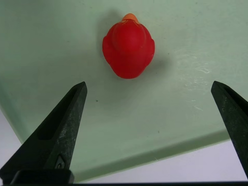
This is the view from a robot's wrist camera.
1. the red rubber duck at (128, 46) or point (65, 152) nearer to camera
point (65, 152)
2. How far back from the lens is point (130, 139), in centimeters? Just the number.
19.4
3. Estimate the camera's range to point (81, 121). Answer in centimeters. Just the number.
18.9
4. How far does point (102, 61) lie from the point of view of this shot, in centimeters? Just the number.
16.8
